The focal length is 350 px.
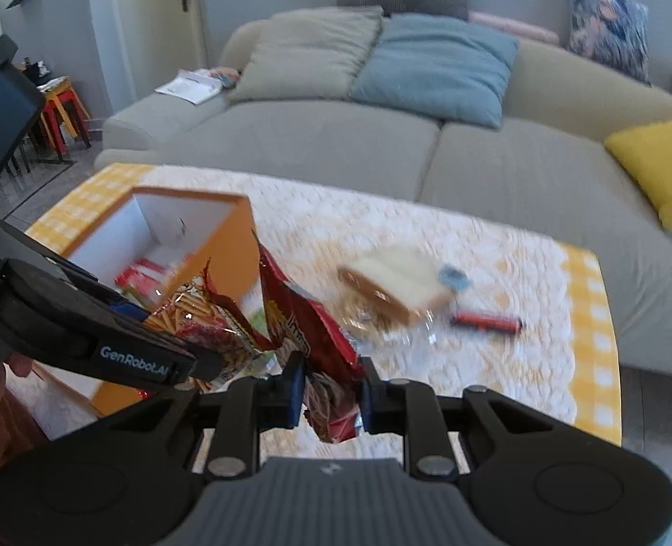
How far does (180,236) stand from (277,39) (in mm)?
924

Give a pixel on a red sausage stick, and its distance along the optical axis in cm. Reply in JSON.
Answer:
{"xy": [485, 322], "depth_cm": 38.7}

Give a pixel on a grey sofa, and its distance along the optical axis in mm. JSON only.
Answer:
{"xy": [337, 144], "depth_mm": 774}

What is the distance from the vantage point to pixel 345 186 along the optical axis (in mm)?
667

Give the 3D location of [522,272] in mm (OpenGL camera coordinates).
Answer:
(270, 1, -468)

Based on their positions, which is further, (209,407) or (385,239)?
(385,239)

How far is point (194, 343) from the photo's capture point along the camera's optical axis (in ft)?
0.61

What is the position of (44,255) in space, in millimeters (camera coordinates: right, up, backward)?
(-157, 10, -145)

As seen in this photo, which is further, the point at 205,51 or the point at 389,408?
the point at 205,51

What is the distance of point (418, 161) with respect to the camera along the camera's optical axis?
737mm

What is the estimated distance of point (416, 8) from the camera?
0.99m

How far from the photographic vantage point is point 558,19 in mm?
861

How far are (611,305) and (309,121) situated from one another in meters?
0.83

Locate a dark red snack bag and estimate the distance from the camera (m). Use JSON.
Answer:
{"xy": [310, 325], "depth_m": 0.127}

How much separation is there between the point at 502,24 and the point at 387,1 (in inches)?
16.74

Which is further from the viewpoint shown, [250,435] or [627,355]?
[627,355]

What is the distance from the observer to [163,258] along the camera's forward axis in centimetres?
50.3

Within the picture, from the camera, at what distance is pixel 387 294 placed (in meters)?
0.38

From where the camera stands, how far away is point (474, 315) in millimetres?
391

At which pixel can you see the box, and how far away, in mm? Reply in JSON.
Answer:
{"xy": [223, 252], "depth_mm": 381}

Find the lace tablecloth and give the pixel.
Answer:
(505,263)

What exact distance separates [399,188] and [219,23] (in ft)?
4.84
